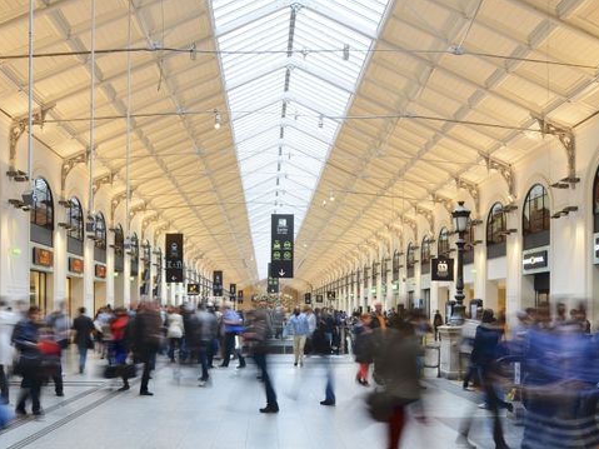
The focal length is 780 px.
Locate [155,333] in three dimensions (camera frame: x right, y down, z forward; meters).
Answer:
(-2.35, 1.78, 12.75)

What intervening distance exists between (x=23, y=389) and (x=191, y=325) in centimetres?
497

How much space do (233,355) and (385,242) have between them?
30304 millimetres

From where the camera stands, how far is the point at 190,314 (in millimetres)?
15708

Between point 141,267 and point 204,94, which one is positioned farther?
point 141,267

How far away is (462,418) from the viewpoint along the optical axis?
34.7 ft

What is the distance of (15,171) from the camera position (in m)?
20.9

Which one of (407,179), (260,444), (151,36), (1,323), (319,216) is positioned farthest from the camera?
(319,216)

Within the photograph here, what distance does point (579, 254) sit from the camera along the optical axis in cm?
2199

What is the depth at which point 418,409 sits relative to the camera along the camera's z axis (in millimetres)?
6333

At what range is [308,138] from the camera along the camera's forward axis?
1417 inches

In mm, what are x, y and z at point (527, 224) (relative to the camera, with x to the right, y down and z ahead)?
(7602, 0, 26288)

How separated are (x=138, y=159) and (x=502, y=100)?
1536 cm

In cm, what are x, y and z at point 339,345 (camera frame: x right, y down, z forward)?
(129, 390, 2521)

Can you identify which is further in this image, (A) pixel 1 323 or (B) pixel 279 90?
(B) pixel 279 90

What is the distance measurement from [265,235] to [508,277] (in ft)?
138

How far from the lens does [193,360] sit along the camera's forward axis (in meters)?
17.7

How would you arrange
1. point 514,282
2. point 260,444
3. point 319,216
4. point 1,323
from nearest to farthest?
point 260,444, point 1,323, point 514,282, point 319,216

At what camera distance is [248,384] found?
48.4 ft

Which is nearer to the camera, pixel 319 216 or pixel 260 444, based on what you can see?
pixel 260 444

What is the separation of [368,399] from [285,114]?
26.9 m

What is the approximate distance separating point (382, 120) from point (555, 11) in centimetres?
1240

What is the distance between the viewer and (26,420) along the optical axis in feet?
32.7
